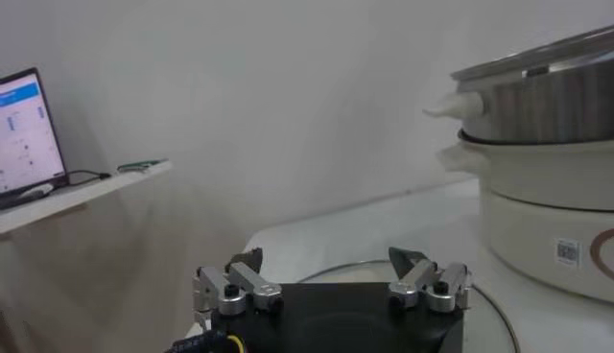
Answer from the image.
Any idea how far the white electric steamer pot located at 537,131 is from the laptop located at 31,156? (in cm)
about 87 centimetres

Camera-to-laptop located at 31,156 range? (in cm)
about 66 centimetres

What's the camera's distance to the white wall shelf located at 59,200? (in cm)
about 40 centimetres

